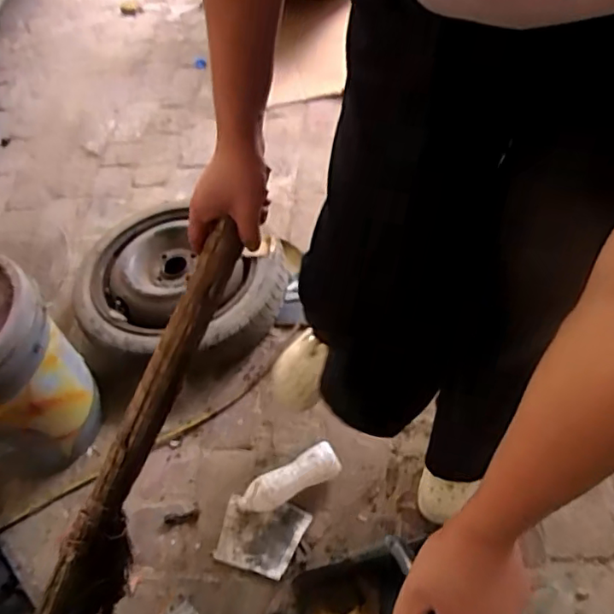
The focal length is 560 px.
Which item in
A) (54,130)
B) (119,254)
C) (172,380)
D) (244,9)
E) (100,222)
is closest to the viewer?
(244,9)

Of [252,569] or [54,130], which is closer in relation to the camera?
[252,569]

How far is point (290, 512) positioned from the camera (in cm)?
98.0

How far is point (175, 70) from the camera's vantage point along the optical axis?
6.477 feet

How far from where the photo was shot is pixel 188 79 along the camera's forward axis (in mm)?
1935

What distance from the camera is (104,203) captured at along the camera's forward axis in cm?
156.1

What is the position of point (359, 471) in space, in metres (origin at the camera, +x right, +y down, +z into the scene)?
(0.097, 0.310, 1.035)

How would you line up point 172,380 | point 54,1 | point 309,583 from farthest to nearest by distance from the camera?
point 54,1
point 309,583
point 172,380

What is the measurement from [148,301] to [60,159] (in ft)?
2.44

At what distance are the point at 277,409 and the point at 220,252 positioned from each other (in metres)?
0.59

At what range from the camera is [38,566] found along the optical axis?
95.6cm

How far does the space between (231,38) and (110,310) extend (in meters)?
0.82

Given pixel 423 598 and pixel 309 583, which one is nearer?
pixel 423 598

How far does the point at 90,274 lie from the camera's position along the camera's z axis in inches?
49.36

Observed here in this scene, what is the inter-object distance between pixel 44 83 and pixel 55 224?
75.0 cm

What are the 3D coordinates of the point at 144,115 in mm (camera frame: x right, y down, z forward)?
(-511, -596, 1815)

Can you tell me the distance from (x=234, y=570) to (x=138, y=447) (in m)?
0.43

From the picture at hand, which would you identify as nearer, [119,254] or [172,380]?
[172,380]

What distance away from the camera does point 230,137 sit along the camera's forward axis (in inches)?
20.98

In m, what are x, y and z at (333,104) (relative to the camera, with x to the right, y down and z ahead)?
(0.074, -0.571, 1.647)

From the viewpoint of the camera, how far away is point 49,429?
980mm

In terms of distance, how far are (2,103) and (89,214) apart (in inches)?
26.45

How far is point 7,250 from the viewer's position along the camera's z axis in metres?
1.42
